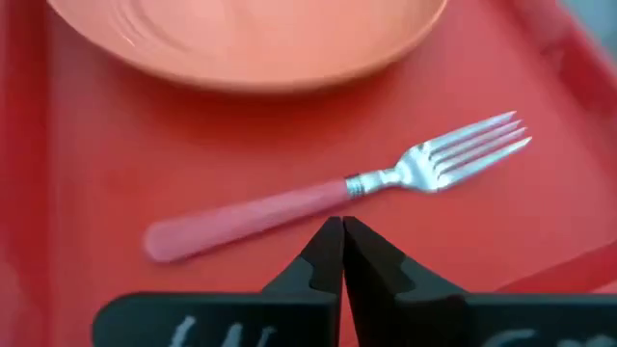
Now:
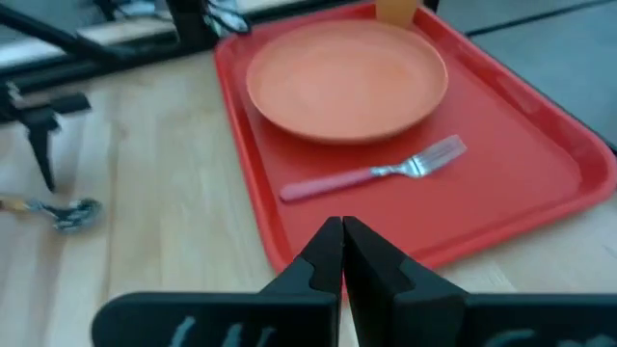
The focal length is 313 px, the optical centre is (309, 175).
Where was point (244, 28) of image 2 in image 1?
out of view
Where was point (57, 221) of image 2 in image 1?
out of view
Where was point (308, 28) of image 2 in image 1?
out of view
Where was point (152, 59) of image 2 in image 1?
out of view
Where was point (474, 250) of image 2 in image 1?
out of view
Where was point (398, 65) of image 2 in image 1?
out of view
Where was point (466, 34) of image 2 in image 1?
out of view
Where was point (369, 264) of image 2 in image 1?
on the gripper
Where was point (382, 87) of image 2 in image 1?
out of view
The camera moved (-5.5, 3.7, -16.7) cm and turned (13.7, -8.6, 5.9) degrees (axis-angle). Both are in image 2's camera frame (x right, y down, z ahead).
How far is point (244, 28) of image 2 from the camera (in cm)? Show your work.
In image 1: out of view, so can't triangulate
Depth ~ 49.1 cm
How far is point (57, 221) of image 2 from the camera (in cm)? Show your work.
In image 1: out of view, so can't triangulate
Depth ~ 31.4 cm
